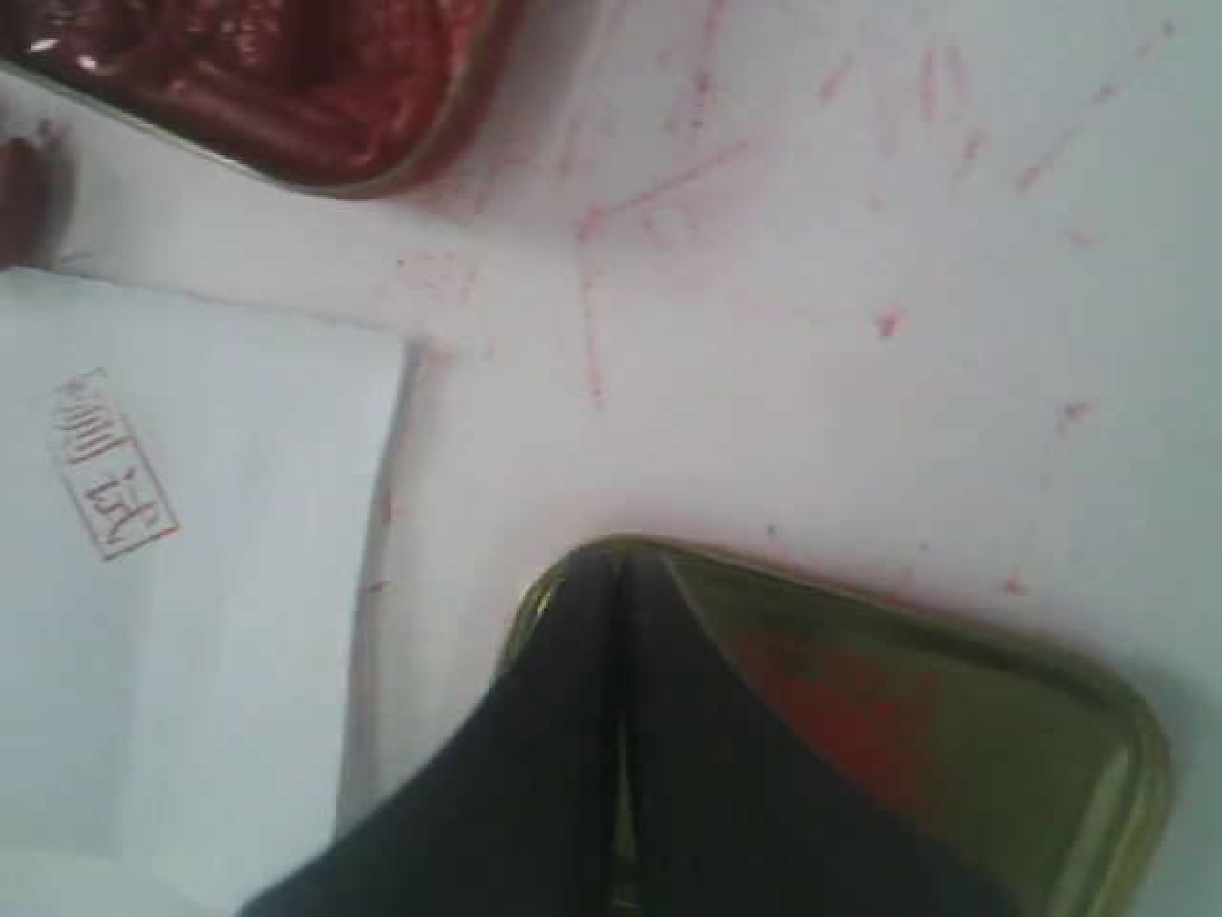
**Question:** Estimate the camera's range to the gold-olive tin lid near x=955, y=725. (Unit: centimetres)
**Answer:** ~18 centimetres

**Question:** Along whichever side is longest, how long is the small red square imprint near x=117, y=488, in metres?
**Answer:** ~0.04 metres

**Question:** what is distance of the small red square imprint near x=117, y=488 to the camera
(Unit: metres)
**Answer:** ~0.21 metres

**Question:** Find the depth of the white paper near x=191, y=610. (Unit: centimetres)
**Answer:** ~21 centimetres

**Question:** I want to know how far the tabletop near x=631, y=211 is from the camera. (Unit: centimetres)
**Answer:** ~19 centimetres

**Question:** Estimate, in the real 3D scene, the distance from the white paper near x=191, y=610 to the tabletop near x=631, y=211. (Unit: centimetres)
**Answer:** ~13 centimetres

